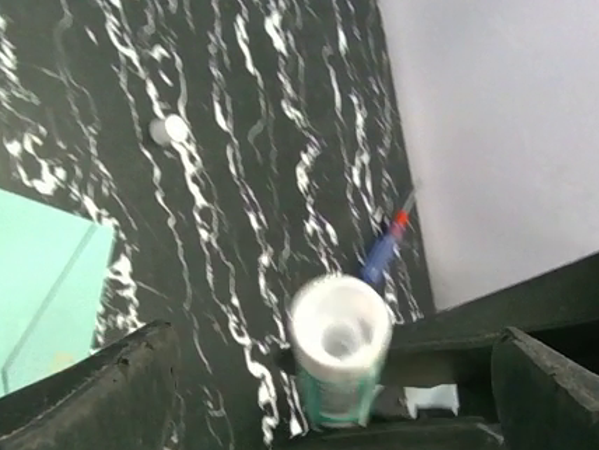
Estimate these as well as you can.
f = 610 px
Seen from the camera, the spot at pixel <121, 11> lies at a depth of 48.4 centimeters.
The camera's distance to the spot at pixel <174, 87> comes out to 52.0 centimeters.
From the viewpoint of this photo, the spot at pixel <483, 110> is 79.8 centimeters away.
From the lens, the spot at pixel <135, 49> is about 49.0 centimeters away.
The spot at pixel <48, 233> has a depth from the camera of 41.9 centimeters.
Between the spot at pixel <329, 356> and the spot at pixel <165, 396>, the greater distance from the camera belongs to the spot at pixel <165, 396>.
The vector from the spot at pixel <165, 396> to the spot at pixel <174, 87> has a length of 41.7 centimeters.
